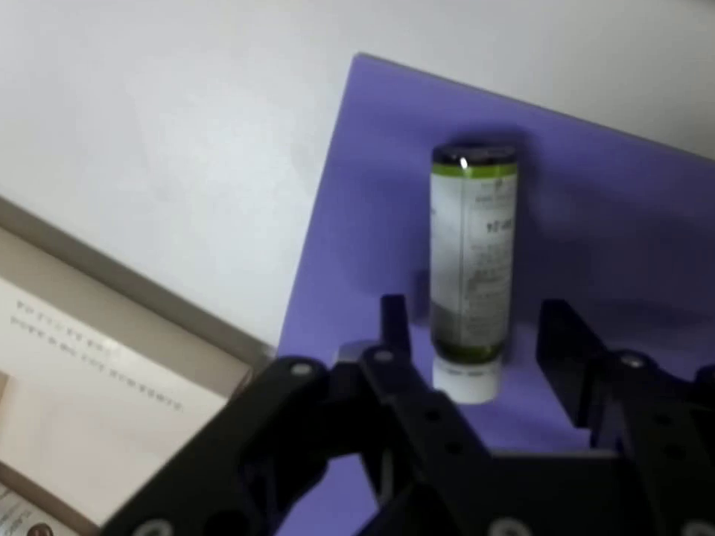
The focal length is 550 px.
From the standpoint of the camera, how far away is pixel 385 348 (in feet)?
0.417

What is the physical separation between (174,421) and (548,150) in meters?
0.149

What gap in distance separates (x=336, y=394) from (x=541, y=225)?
90 millimetres

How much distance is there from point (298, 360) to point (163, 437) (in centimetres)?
9.5

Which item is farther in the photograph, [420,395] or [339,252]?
[339,252]

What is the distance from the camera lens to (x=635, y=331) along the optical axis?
0.574 ft

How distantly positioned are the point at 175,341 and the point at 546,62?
0.150 metres

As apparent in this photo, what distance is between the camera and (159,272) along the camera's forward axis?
200mm

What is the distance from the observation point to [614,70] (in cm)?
15.2

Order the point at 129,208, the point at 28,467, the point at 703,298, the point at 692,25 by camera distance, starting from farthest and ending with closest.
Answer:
the point at 28,467
the point at 129,208
the point at 703,298
the point at 692,25

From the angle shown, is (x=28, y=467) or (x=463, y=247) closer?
(x=463, y=247)

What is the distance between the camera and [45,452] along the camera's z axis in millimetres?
237

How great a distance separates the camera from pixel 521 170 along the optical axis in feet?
0.542

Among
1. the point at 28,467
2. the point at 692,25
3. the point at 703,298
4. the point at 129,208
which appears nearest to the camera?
the point at 692,25

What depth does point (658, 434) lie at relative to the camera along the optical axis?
91 millimetres

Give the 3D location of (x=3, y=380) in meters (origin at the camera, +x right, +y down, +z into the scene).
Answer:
(-0.142, 0.045, 0.224)

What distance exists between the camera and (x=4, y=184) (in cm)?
19.8

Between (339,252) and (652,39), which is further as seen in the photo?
(339,252)

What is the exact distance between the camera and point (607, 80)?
153 millimetres

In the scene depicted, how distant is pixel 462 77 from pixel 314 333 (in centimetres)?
10.0

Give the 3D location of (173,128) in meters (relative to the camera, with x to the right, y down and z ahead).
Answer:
(-0.060, -0.046, 0.181)

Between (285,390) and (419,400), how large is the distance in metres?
0.028

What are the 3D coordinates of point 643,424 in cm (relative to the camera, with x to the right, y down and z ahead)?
(4.9, 2.7, 9.3)
